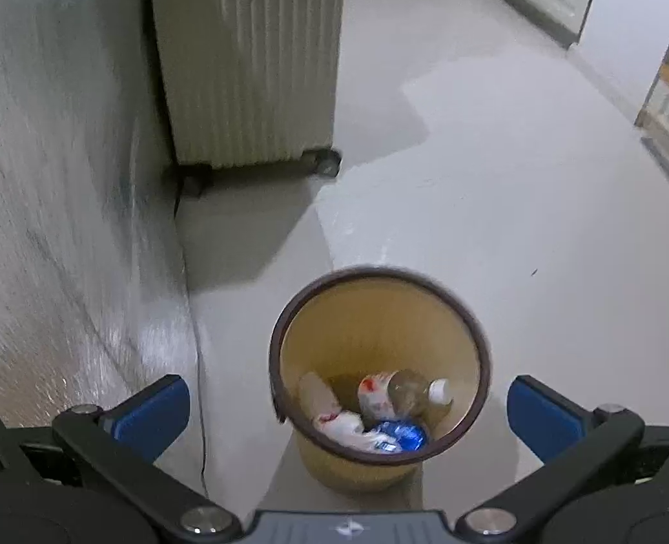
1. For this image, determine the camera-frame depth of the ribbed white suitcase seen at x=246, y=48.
31.1 in
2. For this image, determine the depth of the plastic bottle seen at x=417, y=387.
23.8 in
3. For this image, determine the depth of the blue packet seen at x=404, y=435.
23.2 in
